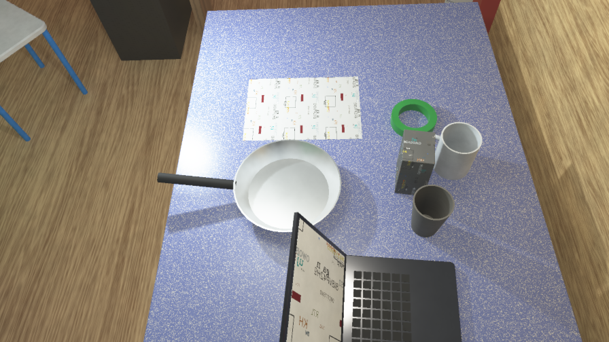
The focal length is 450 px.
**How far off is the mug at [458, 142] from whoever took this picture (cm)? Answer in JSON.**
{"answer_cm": 104.7}

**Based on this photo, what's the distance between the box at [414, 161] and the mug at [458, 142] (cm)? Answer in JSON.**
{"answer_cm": 19.6}

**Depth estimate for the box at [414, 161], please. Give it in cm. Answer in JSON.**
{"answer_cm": 91.2}

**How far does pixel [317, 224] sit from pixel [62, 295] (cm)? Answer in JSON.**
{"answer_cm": 140.4}

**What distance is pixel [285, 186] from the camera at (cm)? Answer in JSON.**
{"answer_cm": 104.5}

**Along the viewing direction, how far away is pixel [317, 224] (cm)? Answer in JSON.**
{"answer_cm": 99.3}

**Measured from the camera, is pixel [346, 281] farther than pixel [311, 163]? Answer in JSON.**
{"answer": false}

